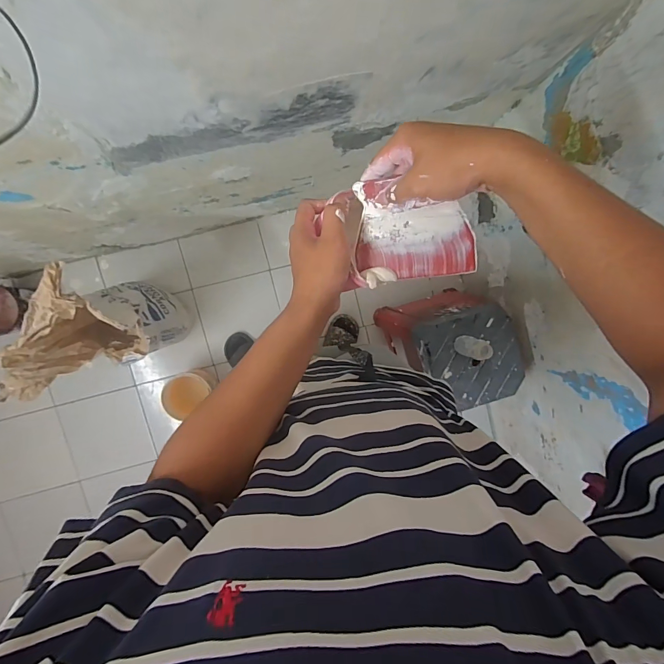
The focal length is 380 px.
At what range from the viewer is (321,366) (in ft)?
2.061

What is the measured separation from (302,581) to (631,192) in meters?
0.835

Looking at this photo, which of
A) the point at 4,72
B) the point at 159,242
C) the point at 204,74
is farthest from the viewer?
the point at 159,242

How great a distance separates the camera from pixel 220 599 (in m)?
0.210

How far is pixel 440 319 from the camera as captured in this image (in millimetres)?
1069

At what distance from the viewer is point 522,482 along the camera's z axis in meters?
0.285

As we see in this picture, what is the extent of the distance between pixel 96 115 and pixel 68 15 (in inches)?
8.01

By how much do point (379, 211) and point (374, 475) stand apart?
0.259m

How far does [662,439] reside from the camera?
0.786 ft

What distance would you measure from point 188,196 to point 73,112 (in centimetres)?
46.5

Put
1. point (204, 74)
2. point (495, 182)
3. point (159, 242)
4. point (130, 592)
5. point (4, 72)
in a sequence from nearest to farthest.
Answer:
point (130, 592), point (495, 182), point (4, 72), point (204, 74), point (159, 242)

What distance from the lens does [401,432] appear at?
34.7 centimetres

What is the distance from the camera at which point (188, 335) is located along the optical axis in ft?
4.741

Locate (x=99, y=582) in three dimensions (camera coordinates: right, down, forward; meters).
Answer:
(-0.146, 0.158, 0.243)

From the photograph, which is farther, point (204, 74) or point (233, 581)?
point (204, 74)

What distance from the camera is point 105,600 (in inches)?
9.27

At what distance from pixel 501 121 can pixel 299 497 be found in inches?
42.55

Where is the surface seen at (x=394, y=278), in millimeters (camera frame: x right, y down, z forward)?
(69, -59, 411)

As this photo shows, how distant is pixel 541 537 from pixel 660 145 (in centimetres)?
69.8

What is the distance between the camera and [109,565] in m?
0.256

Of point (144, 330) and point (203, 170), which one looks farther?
point (144, 330)

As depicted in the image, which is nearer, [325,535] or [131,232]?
[325,535]

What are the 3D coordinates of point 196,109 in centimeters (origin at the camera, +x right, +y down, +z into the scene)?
(-21.7, -35.9, 61.1)
